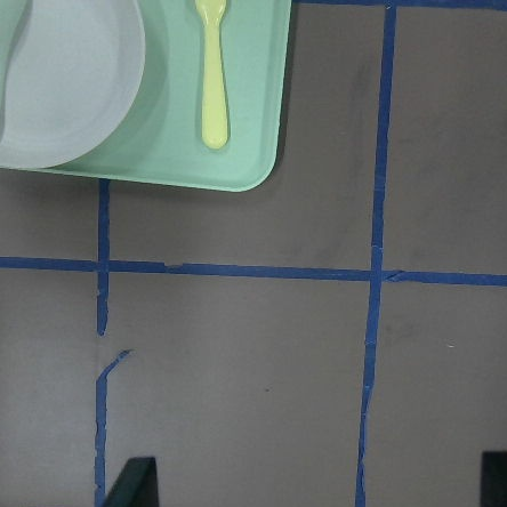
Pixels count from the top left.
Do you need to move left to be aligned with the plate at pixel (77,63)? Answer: Yes.
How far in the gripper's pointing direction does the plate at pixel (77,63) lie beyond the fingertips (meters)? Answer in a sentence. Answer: The fingertips would draw even with the plate at pixel (77,63) after a forward move of 0.31 m.
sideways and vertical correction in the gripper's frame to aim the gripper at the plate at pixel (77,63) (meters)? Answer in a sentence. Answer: The in-plane displacement from the gripper axis to the plate at pixel (77,63) amounts to 0.18 m left and 0.21 m up.
